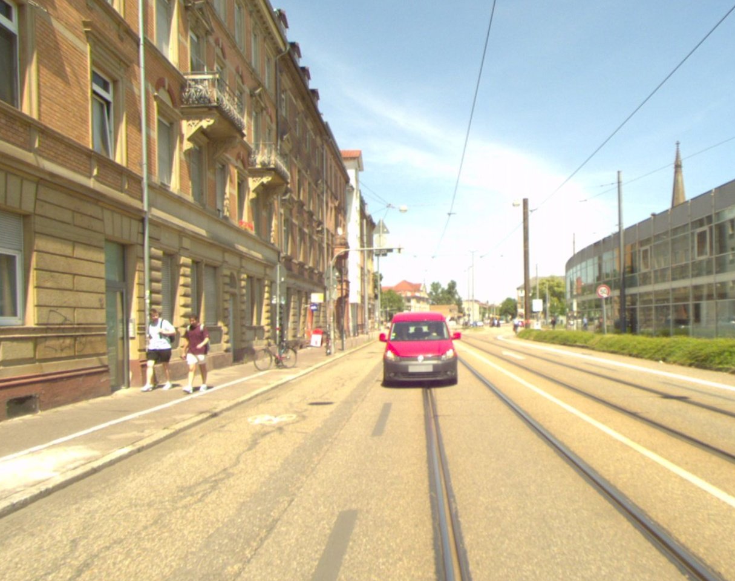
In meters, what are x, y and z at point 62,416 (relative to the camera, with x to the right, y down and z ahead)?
(-5.32, 2.27, 10.27)

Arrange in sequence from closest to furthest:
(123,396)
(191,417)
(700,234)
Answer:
(191,417), (123,396), (700,234)

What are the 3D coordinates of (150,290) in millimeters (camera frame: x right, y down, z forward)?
(-5115, 42, 13951)

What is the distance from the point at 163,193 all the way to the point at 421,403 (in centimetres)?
870

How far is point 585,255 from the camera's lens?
42983mm

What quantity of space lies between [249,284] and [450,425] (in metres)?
15.6

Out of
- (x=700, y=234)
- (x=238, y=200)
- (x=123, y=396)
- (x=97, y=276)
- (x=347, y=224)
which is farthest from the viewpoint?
(x=347, y=224)

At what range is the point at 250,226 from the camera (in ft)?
73.5

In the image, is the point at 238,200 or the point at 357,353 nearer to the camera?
the point at 238,200

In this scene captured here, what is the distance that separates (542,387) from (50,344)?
10.0 m

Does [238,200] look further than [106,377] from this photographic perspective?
Yes

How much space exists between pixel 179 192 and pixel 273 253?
958 cm

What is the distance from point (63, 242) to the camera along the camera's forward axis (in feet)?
35.8

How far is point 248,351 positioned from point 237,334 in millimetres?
889

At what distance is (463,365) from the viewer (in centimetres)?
1927

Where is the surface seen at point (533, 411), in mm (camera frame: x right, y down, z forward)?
(2986, 2151, 9364)

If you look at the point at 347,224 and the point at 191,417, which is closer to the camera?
the point at 191,417

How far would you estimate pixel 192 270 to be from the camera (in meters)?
17.4

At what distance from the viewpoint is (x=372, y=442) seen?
7.56 meters

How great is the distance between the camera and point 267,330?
79.2 ft

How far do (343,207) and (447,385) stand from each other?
37086 mm

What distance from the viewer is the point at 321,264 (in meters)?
38.4

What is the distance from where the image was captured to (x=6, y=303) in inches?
395
